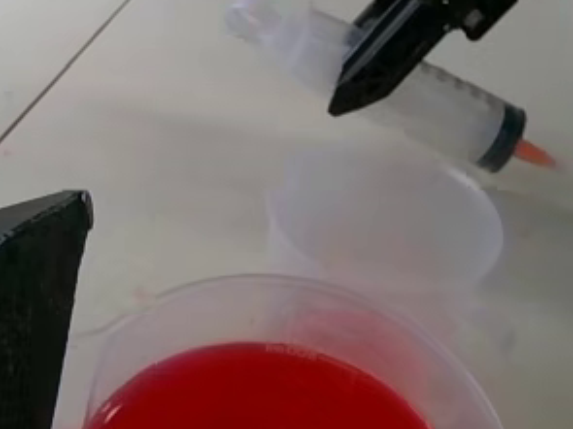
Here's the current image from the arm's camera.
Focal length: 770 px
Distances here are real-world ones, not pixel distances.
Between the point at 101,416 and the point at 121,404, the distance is 5mm.
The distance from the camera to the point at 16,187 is 354mm.
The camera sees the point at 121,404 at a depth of 196mm.
